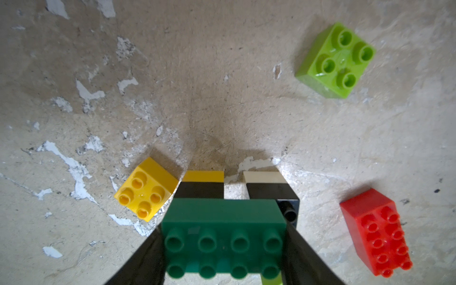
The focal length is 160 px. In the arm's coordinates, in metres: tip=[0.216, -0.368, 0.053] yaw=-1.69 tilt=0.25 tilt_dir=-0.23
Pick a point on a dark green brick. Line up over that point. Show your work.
Dark green brick: pixel (221, 236)
Going straight down, the gripper lands at: (226, 230)
Offset right in the picture ≈ -0.002 m
Offset up in the picture ≈ 0.011 m (measured in the arm's xy plane; from this camera angle, the point appears below the landing spot)
Picture right, in the arm's axes = (cos(yaw), sin(yaw)) = (cos(-1.69), sin(-1.69)) = (-0.119, -0.993)
Picture up, in the arm's axes = (-sin(yaw), cos(yaw)) = (0.993, -0.119)
Move = offset right × picture right + offset up × picture up = -0.002 × (-0.119, -0.993) + 0.011 × (0.993, -0.119) = (0.011, 0.001) m
Goal = tip + move = (0.216, -0.368) + (0.011, 0.001) = (0.227, -0.367) m
Length of the move = √(0.011² + 0.001²) = 0.011 m
Lined up already (within 0.02 m)? 0.011 < 0.02, so yes
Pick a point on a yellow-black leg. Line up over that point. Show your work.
Yellow-black leg: pixel (201, 188)
Going straight down, the gripper lands at: (226, 230)
Offset right in the picture ≈ -0.016 m
Offset up in the picture ≈ 0.016 m
Picture right, in the arm's axes = (cos(yaw), sin(yaw)) = (cos(-1.69), sin(-1.69)) = (-0.119, -0.993)
Picture up, in the arm's axes = (-sin(yaw), cos(yaw)) = (0.993, -0.119)
Move = offset right × picture right + offset up × picture up = -0.016 × (-0.119, -0.993) + 0.016 × (0.993, -0.119) = (0.018, 0.014) m
Goal = tip + move = (0.216, -0.368) + (0.018, 0.014) = (0.234, -0.354) m
Length of the move = √(0.018² + 0.014²) = 0.023 m
Lined up already (within 0.02 m)? 0.023 ≥ 0.02, so no
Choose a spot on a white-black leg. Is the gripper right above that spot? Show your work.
White-black leg: pixel (268, 191)
Going straight down, the gripper lands at: (226, 230)
Offset right in the picture ≈ 0.029 m
Offset up in the picture ≈ 0.015 m
Picture right, in the arm's axes = (cos(yaw), sin(yaw)) = (cos(-1.69), sin(-1.69)) = (-0.119, -0.993)
Picture up, in the arm's axes = (-sin(yaw), cos(yaw)) = (0.993, -0.119)
Move = offset right × picture right + offset up × picture up = 0.029 × (-0.119, -0.993) + 0.015 × (0.993, -0.119) = (0.011, -0.031) m
Goal = tip + move = (0.216, -0.368) + (0.011, -0.031) = (0.227, -0.399) m
Length of the move = √(0.011² + (-0.031)²) = 0.033 m
Lined up (within 0.02 m)? 0.033 ≥ 0.02, so no
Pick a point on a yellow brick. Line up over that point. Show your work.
Yellow brick: pixel (145, 188)
Going straight down, the gripper lands at: (226, 230)
Offset right in the picture ≈ -0.058 m
Offset up in the picture ≈ 0.011 m
Picture right, in the arm's axes = (cos(yaw), sin(yaw)) = (cos(-1.69), sin(-1.69)) = (-0.119, -0.993)
Picture up, in the arm's axes = (-sin(yaw), cos(yaw)) = (0.993, -0.119)
Move = offset right × picture right + offset up × picture up = -0.058 × (-0.119, -0.993) + 0.011 × (0.993, -0.119) = (0.018, 0.056) m
Goal = tip + move = (0.216, -0.368) + (0.018, 0.056) = (0.234, -0.312) m
Length of the move = √(0.018² + 0.056²) = 0.059 m
Lined up already (within 0.02 m)? 0.059 ≥ 0.02, so no
